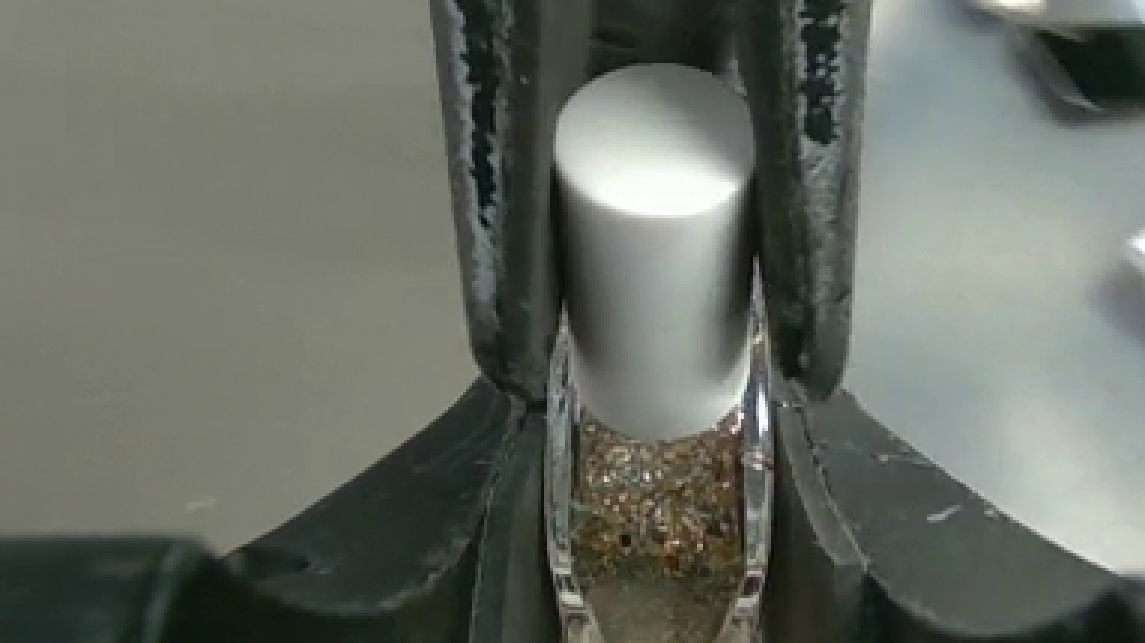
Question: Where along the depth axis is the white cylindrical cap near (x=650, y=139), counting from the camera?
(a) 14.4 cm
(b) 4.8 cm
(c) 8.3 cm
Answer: c

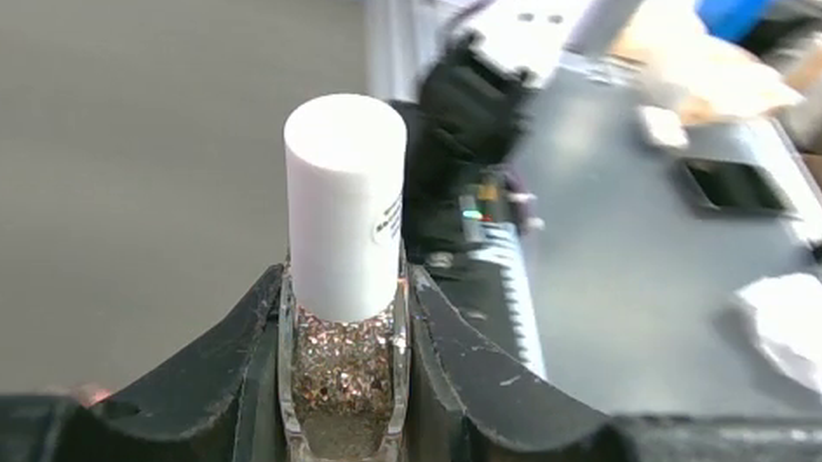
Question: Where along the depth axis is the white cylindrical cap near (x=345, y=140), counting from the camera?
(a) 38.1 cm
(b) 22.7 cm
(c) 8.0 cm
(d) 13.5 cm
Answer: c

